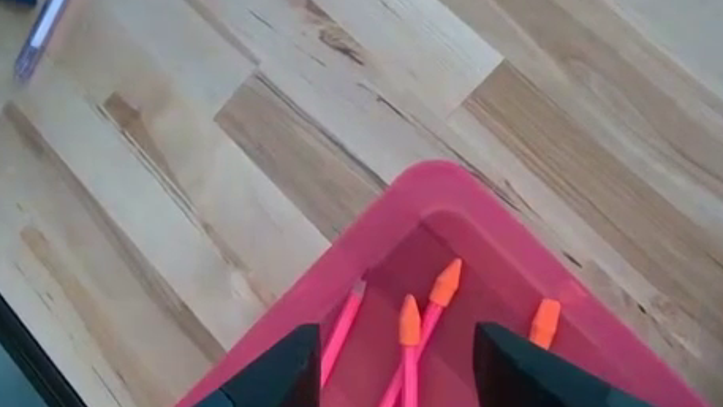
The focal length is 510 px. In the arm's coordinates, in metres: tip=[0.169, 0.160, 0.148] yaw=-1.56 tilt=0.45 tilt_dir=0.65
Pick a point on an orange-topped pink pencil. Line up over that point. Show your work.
Orange-topped pink pencil: pixel (410, 328)
Where the gripper would land: (463, 291)
Gap right in the image ≈ -0.026 m
Gap up in the image ≈ -0.020 m
Image right, in the arm's axes = (cos(yaw), sin(yaw)) = (cos(-1.56), sin(-1.56)) = (0.011, -1.000)
Image up, in the arm's axes = (-sin(yaw), cos(yaw)) = (1.000, 0.011)
Move = gap right × image right + gap up × image up = -0.026 × (0.011, -1.000) + (-0.020) × (1.000, 0.011) = (-0.020, 0.026) m
Target = tip + move = (0.169, 0.160) + (-0.020, 0.026) = (0.149, 0.186) m
Distance to move = √((-0.020)² + 0.026²) = 0.033 m
Lined up before the move (within 0.02 m)? 0.033 ≥ 0.02, so no
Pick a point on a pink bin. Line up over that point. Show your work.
Pink bin: pixel (437, 220)
Where the gripper would land: (463, 291)
Gap right in the image ≈ -0.014 m
Gap up in the image ≈ 0.036 m
Image right, in the arm's axes = (cos(yaw), sin(yaw)) = (cos(-1.56), sin(-1.56)) = (0.011, -1.000)
Image up, in the arm's axes = (-sin(yaw), cos(yaw)) = (1.000, 0.011)
Move = gap right × image right + gap up × image up = -0.014 × (0.011, -1.000) + 0.036 × (1.000, 0.011) = (0.036, 0.014) m
Target = tip + move = (0.169, 0.160) + (0.036, 0.014) = (0.205, 0.174) m
Distance to move = √(0.036² + 0.014²) = 0.039 m
Lined up before the move (within 0.02 m)? 0.039 ≥ 0.02, so no
